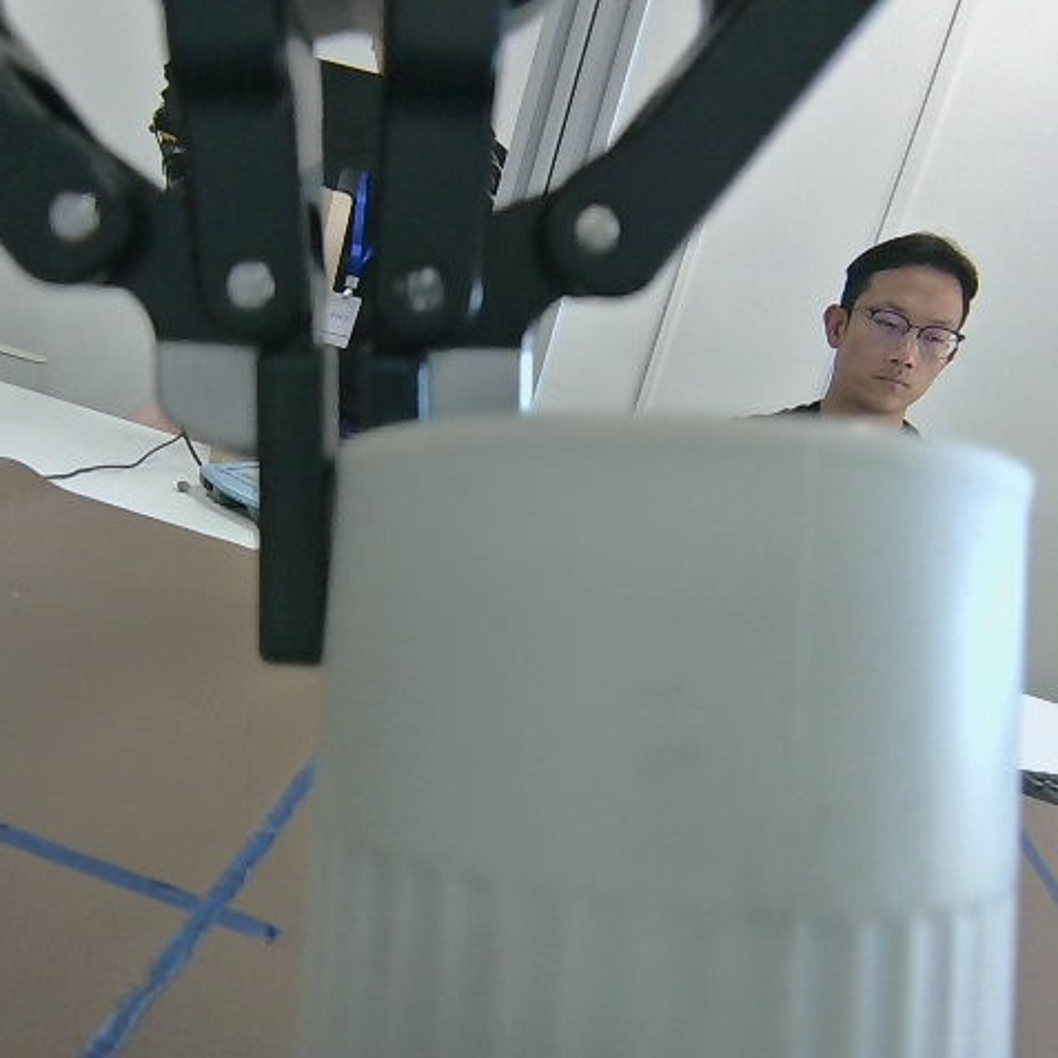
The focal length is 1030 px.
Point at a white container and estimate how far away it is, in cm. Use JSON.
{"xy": [668, 753], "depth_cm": 7.7}
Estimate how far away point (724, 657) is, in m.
0.077
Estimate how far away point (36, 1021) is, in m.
0.304
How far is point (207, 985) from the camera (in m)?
0.336
